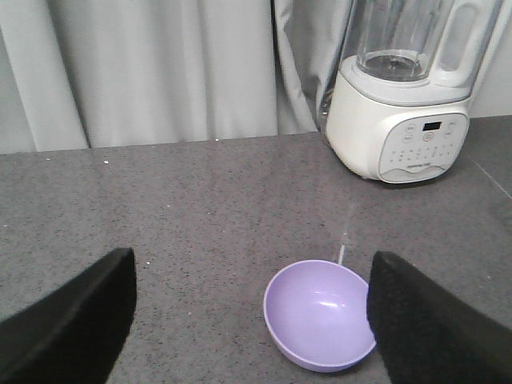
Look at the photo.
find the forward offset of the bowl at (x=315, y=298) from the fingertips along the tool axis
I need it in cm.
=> 30.8
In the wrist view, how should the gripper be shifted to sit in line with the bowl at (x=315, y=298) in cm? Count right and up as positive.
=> 8.0, -24.8
